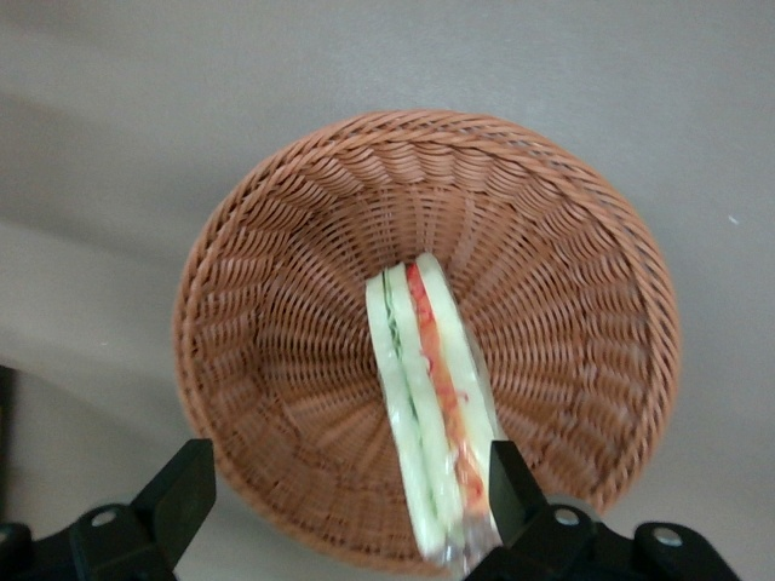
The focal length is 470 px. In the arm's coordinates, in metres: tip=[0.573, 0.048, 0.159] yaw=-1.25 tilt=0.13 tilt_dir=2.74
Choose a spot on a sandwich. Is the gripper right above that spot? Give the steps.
Sandwich: at (430, 398)
Going straight down, the gripper lands at: (382, 345)
Error right in the image ≈ 0.026 m
Error up in the image ≈ -0.018 m
Image right, in the arm's axes = (cos(yaw), sin(yaw)) = (cos(-1.25), sin(-1.25)) = (0.315, -0.949)
Image up, in the arm's axes = (-sin(yaw), cos(yaw)) = (0.949, 0.315)
Move = error right · image right + error up · image up = 0.026 · (0.315, -0.949) + (-0.018) · (0.949, 0.315) = (-0.009, -0.030) m
Target = tip + move = (0.573, 0.048) + (-0.009, -0.030) = (0.564, 0.018) m
Length of the move = √((-0.009)² + (-0.030)²) = 0.031 m
Lined up (within 0.02 m)? 0.031 ≥ 0.02, so no
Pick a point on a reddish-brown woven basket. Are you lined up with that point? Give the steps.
Reddish-brown woven basket: at (279, 339)
Going straight down, the gripper lands at: (382, 345)
Error right in the image ≈ -0.077 m
Error up in the image ≈ -0.018 m
Image right, in the arm's axes = (cos(yaw), sin(yaw)) = (cos(-1.25), sin(-1.25)) = (0.315, -0.949)
Image up, in the arm's axes = (-sin(yaw), cos(yaw)) = (0.949, 0.315)
Move = error right · image right + error up · image up = -0.077 · (0.315, -0.949) + (-0.018) · (0.949, 0.315) = (-0.041, 0.067) m
Target = tip + move = (0.573, 0.048) + (-0.041, 0.067) = (0.532, 0.115) m
Length of the move = √((-0.041)² + 0.067²) = 0.079 m
Lined up (within 0.02 m)? 0.079 ≥ 0.02, so no
